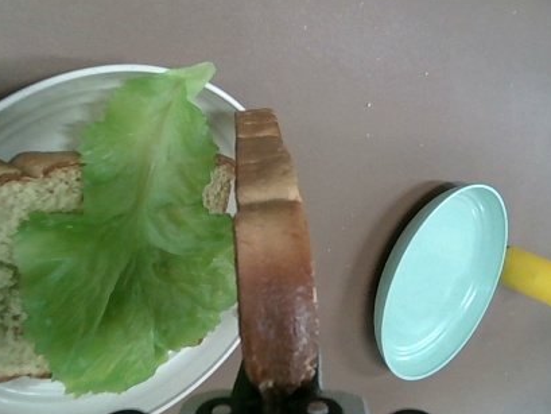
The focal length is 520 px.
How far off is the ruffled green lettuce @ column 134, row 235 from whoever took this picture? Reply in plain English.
From the lens, the ruffled green lettuce @ column 134, row 235 is about 25.4 cm away.
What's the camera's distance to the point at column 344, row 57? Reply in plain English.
The camera is separated from the point at column 344, row 57 by 35.3 cm.
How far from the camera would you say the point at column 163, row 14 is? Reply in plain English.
The point at column 163, row 14 lies at roughly 26.6 cm from the camera.
